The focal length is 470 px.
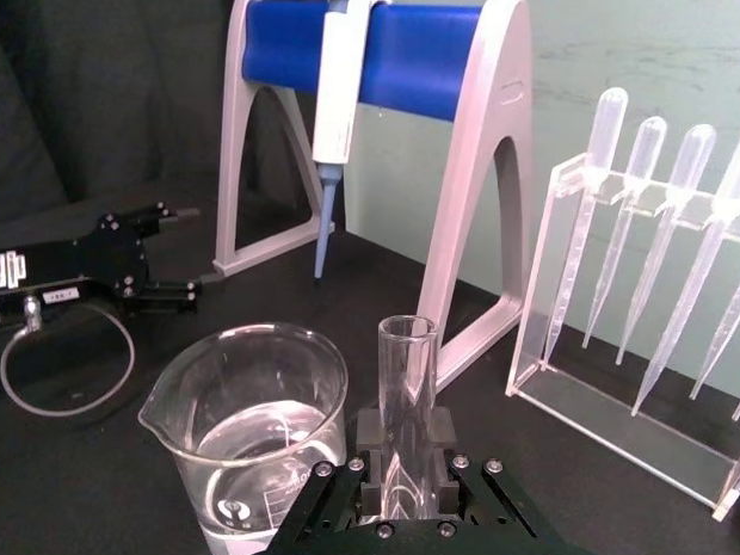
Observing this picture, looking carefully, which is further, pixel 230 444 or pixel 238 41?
pixel 238 41

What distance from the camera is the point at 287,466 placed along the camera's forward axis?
0.210m

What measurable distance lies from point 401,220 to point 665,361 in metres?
0.728

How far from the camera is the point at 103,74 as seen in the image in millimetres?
666

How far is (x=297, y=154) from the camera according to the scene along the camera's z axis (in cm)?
57.2

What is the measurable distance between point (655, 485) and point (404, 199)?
72.9 cm

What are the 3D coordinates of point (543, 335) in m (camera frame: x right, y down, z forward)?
(0.133, 0.045, 0.359)

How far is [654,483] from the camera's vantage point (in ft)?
1.005

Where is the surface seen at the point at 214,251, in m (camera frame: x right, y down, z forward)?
(-0.194, -0.033, 0.586)

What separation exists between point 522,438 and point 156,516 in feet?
0.832

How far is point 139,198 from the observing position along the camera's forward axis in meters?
0.713

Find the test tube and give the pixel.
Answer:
[405, 386]

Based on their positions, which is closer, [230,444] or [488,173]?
[230,444]

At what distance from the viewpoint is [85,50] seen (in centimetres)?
64.0

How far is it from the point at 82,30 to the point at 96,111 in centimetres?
10.6

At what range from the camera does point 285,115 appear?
20.66 inches

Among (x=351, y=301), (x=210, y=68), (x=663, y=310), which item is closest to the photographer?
(x=351, y=301)

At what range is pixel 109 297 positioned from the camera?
34.8cm
